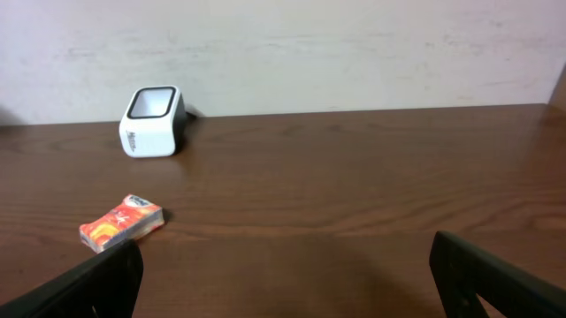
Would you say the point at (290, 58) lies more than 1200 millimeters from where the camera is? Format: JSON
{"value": false}
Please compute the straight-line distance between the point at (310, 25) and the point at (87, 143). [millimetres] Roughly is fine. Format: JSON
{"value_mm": 473}
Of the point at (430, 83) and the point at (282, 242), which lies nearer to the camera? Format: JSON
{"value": "point at (282, 242)"}
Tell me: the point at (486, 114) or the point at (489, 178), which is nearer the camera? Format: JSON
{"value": "point at (489, 178)"}
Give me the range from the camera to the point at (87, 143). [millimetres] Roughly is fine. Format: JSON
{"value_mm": 541}
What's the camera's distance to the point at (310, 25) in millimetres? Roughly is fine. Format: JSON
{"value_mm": 520}
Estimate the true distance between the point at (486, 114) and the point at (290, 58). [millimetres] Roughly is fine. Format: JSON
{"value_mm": 402}
